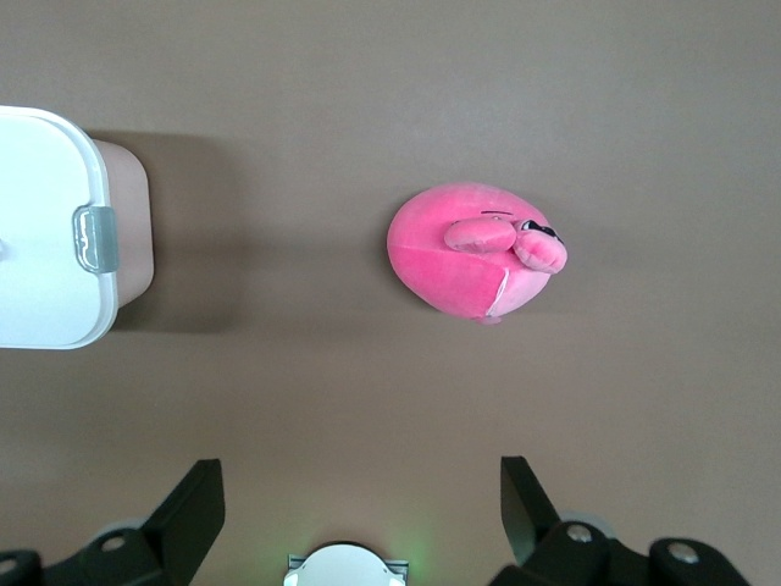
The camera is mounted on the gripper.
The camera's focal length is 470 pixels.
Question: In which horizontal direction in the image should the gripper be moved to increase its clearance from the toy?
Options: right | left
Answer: left

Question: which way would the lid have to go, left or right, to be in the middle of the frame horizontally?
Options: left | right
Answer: right

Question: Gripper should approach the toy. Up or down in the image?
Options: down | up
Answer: up

